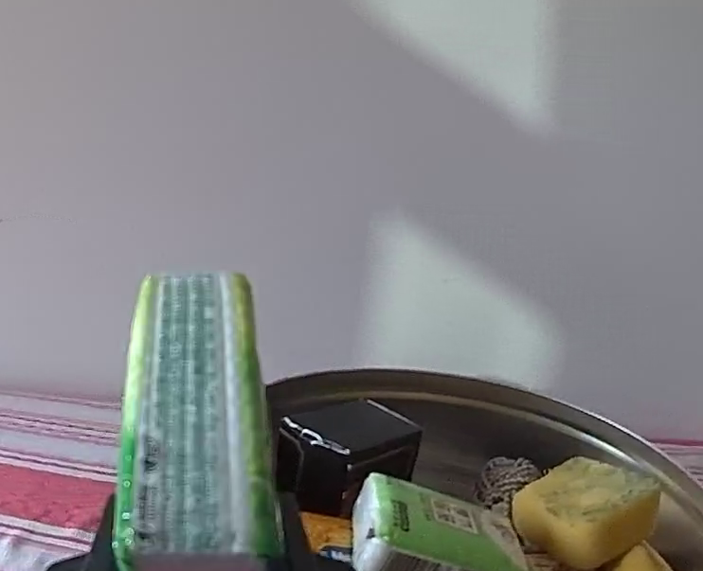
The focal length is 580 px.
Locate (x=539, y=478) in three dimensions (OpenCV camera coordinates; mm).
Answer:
(110, 102, 302)

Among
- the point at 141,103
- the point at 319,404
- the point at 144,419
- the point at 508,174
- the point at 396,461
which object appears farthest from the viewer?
the point at 508,174

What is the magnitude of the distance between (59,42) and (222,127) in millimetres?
138

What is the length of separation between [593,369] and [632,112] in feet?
0.699

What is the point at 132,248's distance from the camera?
1.291 feet

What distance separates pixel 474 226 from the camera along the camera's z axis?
42.3cm

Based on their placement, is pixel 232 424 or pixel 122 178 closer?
pixel 232 424

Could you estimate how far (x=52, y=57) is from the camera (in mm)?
356

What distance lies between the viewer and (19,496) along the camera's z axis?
0.859 ft

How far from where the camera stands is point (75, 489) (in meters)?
0.281

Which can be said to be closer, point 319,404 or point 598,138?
point 319,404

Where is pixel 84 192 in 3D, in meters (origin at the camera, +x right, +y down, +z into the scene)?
(-0.187, -0.071, 0.380)

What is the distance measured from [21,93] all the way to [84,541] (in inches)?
12.47

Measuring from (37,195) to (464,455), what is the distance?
35.0 cm

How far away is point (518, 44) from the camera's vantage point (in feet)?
1.308

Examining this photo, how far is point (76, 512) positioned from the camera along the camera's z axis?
26.0 cm

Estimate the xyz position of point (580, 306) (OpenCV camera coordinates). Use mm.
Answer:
(189, 11, 448)

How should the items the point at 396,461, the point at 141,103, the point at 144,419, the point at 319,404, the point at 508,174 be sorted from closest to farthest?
1. the point at 144,419
2. the point at 396,461
3. the point at 319,404
4. the point at 141,103
5. the point at 508,174

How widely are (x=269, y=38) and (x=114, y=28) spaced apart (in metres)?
0.110

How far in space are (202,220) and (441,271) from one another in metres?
0.177

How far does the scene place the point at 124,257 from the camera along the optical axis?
39.4 centimetres

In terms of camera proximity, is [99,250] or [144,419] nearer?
[144,419]

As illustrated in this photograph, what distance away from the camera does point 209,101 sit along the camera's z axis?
380mm
